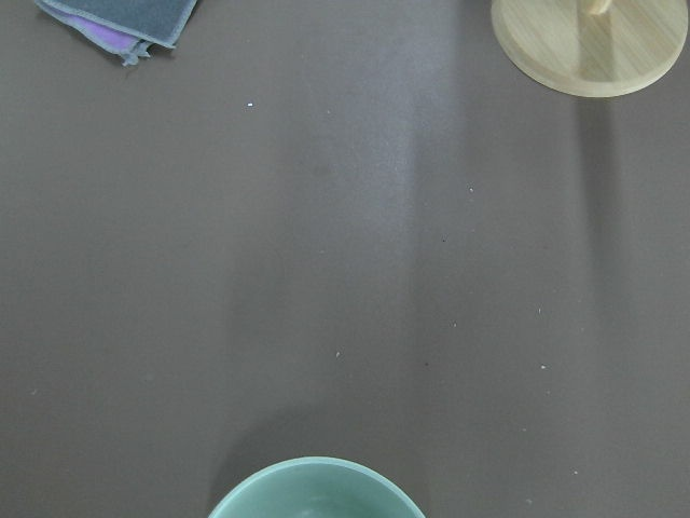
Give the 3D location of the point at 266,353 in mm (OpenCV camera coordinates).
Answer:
(-54, 65, 335)

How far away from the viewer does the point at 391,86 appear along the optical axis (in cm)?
39.1

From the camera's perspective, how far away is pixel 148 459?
319 mm

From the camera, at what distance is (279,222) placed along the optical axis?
1.188 ft

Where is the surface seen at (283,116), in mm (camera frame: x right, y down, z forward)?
(-49, -110, 388)

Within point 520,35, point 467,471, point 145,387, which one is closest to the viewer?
point 467,471

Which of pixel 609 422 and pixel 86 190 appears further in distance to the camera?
pixel 86 190

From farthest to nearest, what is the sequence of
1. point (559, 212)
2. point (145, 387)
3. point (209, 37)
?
point (209, 37) > point (559, 212) > point (145, 387)

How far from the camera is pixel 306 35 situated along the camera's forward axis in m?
0.409

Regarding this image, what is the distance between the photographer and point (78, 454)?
32.2cm

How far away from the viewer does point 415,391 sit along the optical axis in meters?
0.325

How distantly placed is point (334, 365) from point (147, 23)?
0.318 metres

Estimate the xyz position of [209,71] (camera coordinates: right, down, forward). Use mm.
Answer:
(-110, -150, 402)

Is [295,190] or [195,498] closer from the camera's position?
[195,498]

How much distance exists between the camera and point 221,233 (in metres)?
0.362

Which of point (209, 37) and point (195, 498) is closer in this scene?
point (195, 498)

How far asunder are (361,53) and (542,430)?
0.307 metres

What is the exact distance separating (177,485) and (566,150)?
35.4cm

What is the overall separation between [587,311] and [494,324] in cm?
6.3

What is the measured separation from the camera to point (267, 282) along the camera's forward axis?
350 millimetres

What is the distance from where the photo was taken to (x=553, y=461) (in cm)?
30.9

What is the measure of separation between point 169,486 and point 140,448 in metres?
0.031

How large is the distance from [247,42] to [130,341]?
252 mm
